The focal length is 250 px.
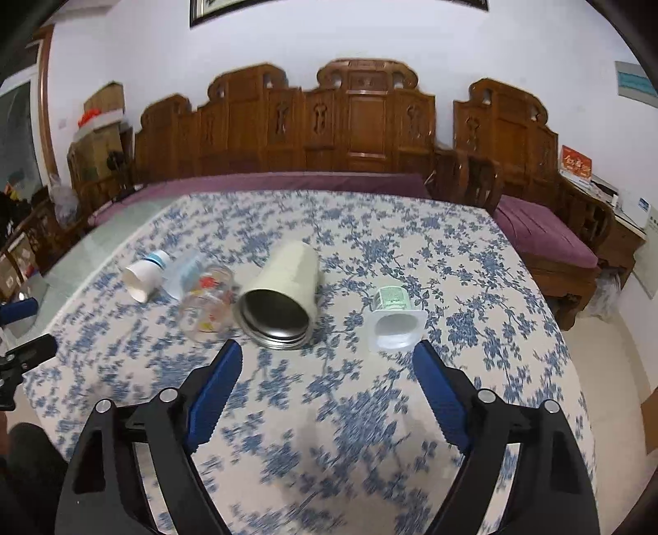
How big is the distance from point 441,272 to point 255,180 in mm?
1100

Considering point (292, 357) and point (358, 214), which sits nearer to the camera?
point (292, 357)

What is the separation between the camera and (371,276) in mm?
397

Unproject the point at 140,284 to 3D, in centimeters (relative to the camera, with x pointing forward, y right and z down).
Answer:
(34.3, -31.7, 1.3)

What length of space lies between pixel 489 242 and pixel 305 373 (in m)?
0.48

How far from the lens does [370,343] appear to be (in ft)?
0.95

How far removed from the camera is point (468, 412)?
0.07 metres

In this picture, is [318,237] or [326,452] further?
[318,237]

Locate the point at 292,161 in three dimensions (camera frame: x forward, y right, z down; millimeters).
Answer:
(1276, -193, -635)

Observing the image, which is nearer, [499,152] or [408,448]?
[408,448]

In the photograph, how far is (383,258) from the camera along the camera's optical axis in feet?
1.43

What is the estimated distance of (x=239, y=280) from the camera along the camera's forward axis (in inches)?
15.67

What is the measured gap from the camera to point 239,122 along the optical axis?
1.22 m

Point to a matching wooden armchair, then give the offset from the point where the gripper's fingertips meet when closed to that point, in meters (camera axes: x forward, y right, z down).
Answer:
(514, 135), offset (0.799, 1.006, -0.803)

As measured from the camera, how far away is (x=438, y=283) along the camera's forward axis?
0.38m

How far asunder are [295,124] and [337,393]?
4.418ft

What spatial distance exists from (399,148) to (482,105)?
560 mm

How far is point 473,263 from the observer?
0.42 meters
